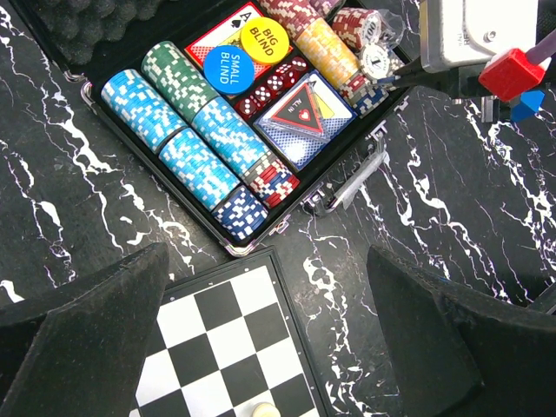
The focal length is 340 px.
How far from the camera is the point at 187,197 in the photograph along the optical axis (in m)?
0.31

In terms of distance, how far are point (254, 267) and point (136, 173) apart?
5.68 inches

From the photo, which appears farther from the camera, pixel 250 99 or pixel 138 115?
pixel 250 99

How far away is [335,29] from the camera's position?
1.203 ft

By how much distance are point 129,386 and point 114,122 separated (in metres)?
0.25

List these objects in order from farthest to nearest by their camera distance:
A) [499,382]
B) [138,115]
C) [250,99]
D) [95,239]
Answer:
[250,99]
[95,239]
[138,115]
[499,382]

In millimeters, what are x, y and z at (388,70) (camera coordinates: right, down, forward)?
(127, -152, 366)

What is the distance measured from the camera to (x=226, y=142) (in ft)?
1.01

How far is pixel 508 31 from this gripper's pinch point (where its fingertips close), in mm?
153

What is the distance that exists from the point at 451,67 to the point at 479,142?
32.1cm

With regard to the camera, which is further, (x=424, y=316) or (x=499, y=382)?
(x=424, y=316)

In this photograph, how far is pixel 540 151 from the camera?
0.46 metres

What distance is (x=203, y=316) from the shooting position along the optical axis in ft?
1.00

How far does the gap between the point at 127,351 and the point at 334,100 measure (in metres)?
0.31

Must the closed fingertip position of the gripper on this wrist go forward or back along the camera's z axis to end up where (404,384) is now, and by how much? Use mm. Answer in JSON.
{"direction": "back", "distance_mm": 41}

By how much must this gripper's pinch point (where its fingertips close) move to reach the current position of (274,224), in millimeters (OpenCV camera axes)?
(5, -6, 167)

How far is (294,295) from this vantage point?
1.145 ft

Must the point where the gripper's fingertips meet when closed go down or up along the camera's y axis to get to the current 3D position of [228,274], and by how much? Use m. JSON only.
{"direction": "down", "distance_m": 0.041}

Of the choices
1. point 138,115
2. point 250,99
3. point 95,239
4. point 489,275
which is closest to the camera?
point 138,115

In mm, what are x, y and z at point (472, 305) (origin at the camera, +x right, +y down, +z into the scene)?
(48, 22, 80)

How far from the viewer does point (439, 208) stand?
40.7 cm

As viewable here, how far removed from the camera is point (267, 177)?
1.014 feet

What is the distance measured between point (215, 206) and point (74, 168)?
137mm

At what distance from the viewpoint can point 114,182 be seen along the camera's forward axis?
32.0 cm

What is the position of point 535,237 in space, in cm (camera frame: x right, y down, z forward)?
(34.5, 3.4, 43.9)

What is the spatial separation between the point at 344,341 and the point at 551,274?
0.994 ft

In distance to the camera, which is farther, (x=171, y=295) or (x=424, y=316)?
(x=171, y=295)
